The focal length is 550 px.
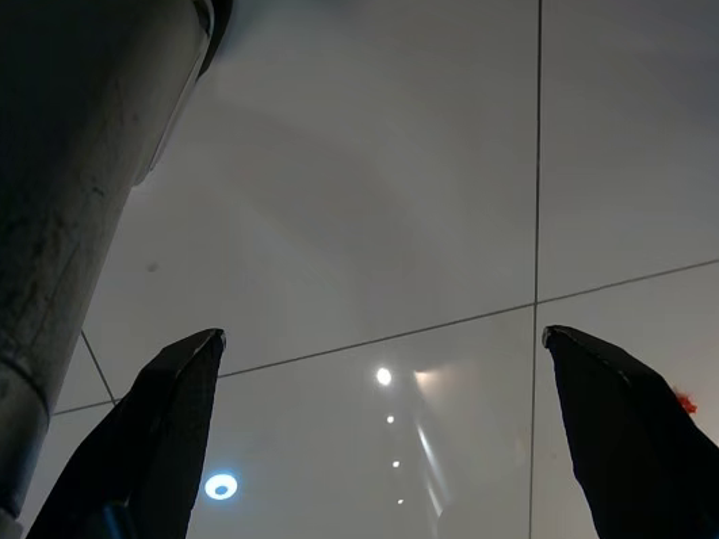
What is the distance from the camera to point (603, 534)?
0.294 ft

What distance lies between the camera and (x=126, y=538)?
6.5 cm

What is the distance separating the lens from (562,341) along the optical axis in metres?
0.109

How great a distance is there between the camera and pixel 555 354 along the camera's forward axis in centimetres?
11.2

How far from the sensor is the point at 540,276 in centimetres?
78.4

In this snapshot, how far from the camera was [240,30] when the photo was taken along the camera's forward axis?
548 mm

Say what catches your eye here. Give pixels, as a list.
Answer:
- silver metal limb (29, 220)

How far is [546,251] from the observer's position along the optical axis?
0.772 m
